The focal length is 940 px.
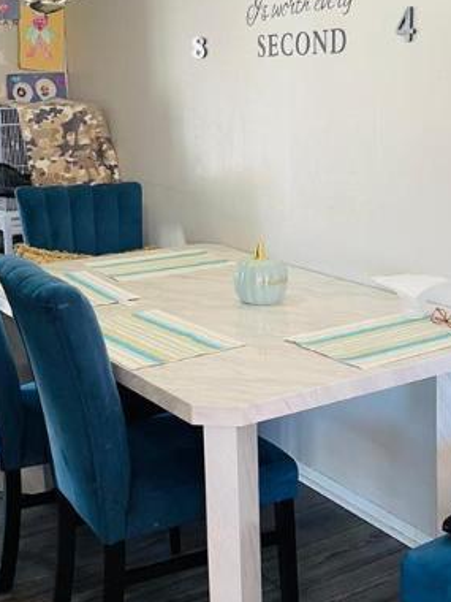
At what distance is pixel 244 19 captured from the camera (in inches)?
128

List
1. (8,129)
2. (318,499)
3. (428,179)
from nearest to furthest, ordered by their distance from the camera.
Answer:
(428,179) → (318,499) → (8,129)

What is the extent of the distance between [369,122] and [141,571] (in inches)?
55.7

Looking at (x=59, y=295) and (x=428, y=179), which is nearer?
(x=59, y=295)

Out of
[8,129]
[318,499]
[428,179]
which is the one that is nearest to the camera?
[428,179]

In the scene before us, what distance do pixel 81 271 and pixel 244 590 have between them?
4.70 ft

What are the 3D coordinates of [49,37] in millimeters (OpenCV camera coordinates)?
(-848, -1274, 4537)

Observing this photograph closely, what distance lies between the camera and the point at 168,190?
390cm

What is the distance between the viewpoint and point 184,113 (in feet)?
12.2

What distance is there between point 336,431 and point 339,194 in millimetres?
787

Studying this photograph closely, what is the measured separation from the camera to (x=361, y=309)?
101 inches

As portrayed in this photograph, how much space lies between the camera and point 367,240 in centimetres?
284

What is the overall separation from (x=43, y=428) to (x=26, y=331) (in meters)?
0.60

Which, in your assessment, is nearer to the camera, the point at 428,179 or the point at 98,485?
the point at 98,485

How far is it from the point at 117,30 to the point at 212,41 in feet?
2.73

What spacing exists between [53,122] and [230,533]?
2659 mm

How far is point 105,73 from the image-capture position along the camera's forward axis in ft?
14.0

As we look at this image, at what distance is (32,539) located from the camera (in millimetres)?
2973

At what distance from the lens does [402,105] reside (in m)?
2.62

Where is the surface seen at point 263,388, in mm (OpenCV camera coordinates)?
(78, 179, 1935)

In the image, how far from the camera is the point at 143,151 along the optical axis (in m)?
4.04

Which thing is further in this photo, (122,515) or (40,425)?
(40,425)

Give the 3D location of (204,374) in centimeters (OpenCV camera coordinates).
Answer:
(-4, 16, 204)
